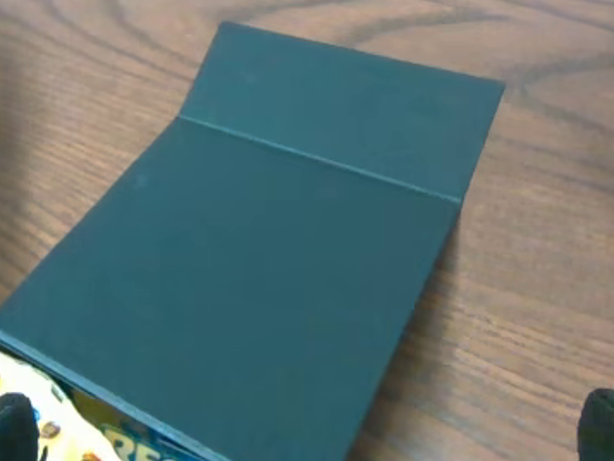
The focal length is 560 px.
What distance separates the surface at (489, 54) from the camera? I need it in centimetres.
33.9

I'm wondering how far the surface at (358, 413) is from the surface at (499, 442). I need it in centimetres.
8.9

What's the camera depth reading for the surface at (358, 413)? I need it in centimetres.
24.8

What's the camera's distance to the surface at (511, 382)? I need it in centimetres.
29.1

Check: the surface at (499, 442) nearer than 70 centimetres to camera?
Yes

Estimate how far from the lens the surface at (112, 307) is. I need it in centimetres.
29.4

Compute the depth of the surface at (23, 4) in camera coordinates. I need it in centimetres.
46.2

